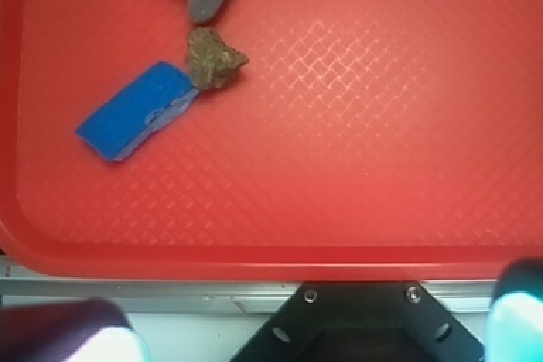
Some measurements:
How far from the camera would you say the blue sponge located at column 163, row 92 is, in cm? 25.8 centimetres
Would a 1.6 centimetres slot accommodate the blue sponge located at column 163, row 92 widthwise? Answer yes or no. No
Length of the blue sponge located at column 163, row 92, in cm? 6.7 centimetres
